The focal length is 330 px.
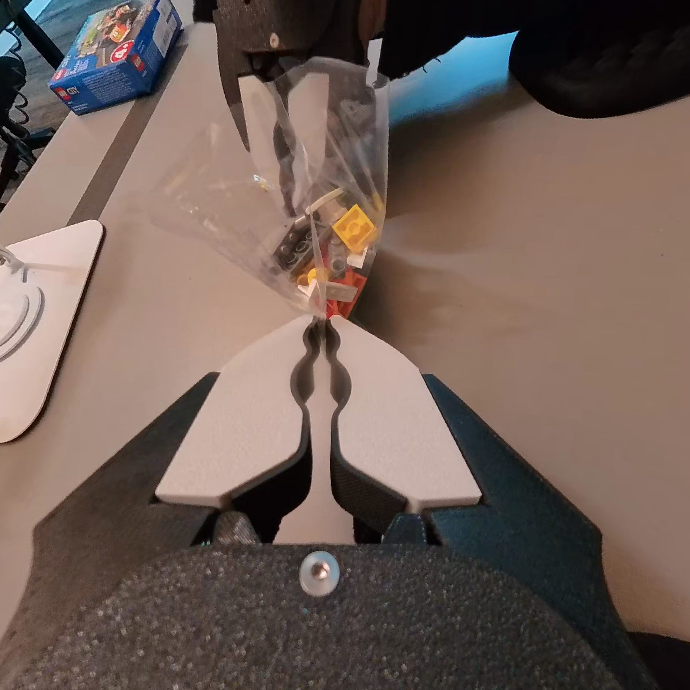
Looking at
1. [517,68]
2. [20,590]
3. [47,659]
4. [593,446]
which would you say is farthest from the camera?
[517,68]

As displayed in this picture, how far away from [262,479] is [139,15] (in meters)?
0.640

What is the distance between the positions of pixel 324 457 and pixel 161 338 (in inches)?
6.30

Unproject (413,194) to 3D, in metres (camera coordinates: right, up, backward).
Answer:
(0.048, 0.108, -0.244)

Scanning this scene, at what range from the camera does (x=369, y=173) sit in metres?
0.183

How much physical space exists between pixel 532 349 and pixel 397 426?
133 millimetres

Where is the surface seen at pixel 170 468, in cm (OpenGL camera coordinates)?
(-3.6, -2.5, -6.6)

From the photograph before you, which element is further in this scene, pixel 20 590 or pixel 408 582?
pixel 20 590

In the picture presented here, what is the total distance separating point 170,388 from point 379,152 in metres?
0.201

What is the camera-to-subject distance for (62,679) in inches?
1.47

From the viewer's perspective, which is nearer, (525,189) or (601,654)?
(601,654)

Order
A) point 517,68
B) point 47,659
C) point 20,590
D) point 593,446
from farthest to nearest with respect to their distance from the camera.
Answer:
point 517,68
point 20,590
point 593,446
point 47,659

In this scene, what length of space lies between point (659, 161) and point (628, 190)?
2.7cm

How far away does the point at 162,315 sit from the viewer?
0.844ft

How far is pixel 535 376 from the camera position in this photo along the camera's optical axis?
175 millimetres

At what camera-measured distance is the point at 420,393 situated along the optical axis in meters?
0.090

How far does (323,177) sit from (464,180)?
0.437ft

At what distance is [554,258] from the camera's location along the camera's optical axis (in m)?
0.198

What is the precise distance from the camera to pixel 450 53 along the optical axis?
301mm

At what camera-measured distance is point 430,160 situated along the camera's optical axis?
0.830ft

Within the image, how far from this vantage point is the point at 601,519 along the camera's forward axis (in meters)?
0.147

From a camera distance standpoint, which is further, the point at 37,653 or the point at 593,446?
the point at 593,446

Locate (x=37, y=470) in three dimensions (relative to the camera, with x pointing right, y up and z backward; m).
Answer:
(-0.220, -0.089, -0.225)
